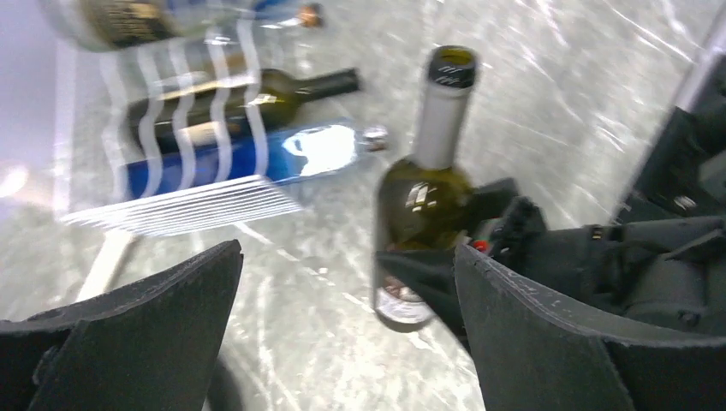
From the camera's point of view, which is nearer: point 159,292 or point 345,212?
point 159,292
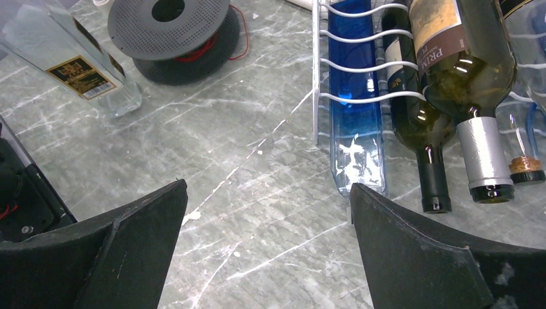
From the camera's point of view, which is nearer: point 215,74 or point 297,176?
point 297,176
